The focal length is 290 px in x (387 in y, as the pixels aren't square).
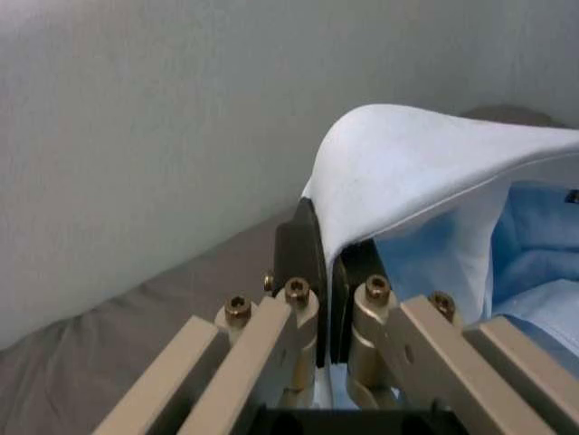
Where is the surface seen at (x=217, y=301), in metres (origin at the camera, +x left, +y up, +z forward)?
(0.110, -0.099, 0.467)

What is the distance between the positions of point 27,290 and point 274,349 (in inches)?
24.08

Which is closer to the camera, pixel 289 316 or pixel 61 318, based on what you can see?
pixel 289 316

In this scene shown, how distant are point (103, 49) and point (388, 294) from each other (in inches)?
17.73

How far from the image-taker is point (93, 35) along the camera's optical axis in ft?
1.256

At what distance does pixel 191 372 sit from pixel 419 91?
632 mm

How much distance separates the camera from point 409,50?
540 mm

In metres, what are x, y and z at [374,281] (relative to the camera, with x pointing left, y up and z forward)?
(-0.029, -0.016, 0.097)

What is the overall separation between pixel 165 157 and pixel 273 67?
209 millimetres

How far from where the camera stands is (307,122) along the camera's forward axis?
1.752 feet

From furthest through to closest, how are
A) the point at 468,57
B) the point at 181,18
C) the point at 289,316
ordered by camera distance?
the point at 468,57 > the point at 181,18 > the point at 289,316

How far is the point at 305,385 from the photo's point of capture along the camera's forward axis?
9.9 centimetres

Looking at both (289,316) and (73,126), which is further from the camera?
(73,126)

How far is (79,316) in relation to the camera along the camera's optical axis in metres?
0.533

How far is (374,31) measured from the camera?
1.650 ft

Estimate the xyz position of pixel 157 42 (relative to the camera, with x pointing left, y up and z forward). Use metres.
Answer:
(0.181, 0.185, 0.409)

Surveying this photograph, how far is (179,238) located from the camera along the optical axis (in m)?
0.554

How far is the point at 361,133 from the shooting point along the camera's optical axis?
0.134 meters

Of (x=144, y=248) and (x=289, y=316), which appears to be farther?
(x=144, y=248)

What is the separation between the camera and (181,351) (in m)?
0.072

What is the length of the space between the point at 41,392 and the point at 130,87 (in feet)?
1.185

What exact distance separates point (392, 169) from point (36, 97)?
1.564 ft

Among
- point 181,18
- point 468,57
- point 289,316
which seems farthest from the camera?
point 468,57
